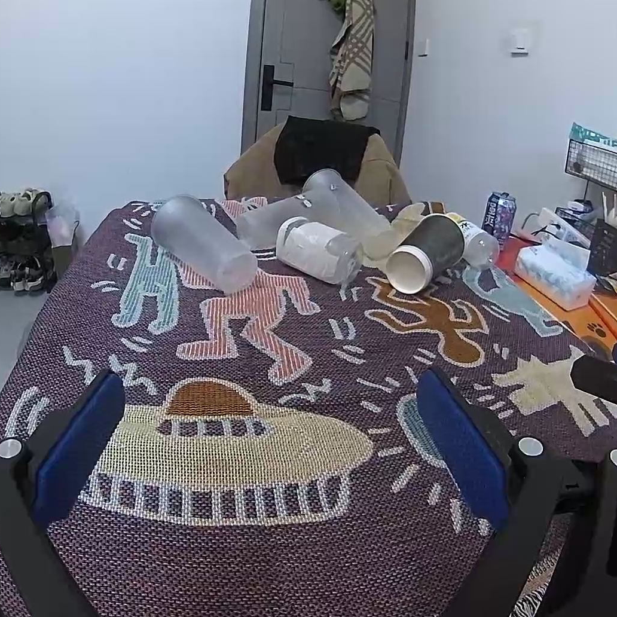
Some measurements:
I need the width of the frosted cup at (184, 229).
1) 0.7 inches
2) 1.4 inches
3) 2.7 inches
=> 3
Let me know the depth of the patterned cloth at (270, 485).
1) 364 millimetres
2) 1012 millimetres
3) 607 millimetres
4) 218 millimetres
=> 4
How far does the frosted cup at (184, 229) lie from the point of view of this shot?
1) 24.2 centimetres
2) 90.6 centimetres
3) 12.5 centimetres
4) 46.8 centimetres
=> 4
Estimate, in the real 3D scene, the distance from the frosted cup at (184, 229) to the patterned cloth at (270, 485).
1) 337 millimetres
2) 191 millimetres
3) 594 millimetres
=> 1
